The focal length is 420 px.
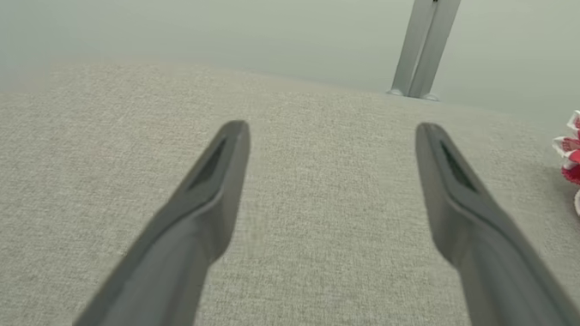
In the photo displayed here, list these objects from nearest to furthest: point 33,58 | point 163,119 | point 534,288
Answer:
point 534,288 → point 163,119 → point 33,58

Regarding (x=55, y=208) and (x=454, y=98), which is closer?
(x=55, y=208)

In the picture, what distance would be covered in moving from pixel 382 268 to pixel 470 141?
19.8 cm

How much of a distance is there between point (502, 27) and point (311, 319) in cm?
67.4

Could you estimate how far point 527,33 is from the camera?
695 millimetres

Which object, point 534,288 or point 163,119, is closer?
point 534,288

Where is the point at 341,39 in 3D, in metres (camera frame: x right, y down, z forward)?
(0.095, -0.224, 0.732)

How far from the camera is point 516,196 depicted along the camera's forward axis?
0.324 m

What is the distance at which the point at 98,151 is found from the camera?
1.058 feet

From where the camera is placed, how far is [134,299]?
0.066 meters

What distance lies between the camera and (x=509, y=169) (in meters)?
0.356

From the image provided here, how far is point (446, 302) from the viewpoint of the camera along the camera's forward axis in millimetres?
243

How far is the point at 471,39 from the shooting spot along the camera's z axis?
2.337 feet

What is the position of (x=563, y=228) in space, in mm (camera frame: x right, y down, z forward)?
(203, 49, 301)

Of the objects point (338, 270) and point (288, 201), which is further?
point (288, 201)

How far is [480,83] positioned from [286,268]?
26.07 inches

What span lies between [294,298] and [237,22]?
597 millimetres

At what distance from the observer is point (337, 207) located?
29.4 centimetres

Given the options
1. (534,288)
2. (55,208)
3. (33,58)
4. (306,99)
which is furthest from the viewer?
(33,58)

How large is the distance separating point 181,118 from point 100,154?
0.240 ft

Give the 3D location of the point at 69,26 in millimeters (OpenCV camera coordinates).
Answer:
(-401, -251, 759)

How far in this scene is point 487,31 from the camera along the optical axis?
700 mm

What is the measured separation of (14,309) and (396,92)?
695 mm
